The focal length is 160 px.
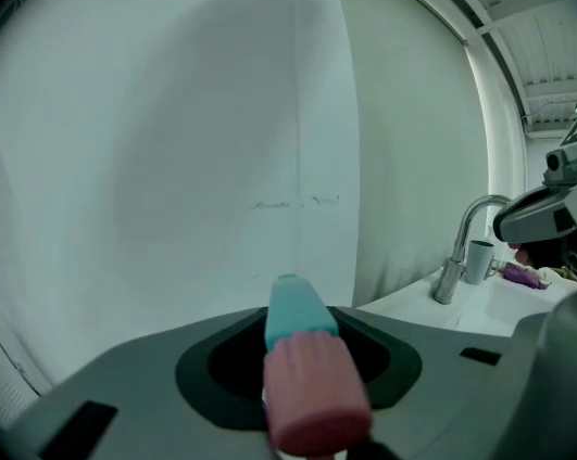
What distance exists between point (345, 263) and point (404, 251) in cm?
35.7

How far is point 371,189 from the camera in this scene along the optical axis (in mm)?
397

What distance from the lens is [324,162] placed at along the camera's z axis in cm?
20.5

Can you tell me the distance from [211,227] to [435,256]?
758 millimetres

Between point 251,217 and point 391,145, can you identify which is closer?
point 251,217

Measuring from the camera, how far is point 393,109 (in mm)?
376

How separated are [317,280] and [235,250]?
125mm

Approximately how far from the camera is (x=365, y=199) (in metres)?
0.397

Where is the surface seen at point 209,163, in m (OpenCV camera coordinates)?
(-0.094, -0.078, 0.177)

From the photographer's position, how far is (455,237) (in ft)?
1.801

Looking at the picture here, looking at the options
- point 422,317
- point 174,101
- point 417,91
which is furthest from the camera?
point 417,91

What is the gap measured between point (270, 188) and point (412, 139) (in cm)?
53.5

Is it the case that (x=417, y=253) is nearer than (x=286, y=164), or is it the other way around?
(x=286, y=164)

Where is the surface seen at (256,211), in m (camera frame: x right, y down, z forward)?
(-0.039, -0.023, 0.199)

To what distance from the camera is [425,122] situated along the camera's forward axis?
1.350 feet

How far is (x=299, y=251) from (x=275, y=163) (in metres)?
0.118

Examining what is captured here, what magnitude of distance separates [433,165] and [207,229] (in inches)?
28.19

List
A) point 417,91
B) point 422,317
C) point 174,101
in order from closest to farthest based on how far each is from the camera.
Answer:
point 174,101
point 422,317
point 417,91

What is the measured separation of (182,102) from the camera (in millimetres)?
154

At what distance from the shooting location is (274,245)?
21.1cm

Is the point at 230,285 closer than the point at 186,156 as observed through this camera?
No

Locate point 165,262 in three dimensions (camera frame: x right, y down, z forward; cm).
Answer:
(-15.7, 4.1, 18.4)

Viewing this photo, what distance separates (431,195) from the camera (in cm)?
46.1
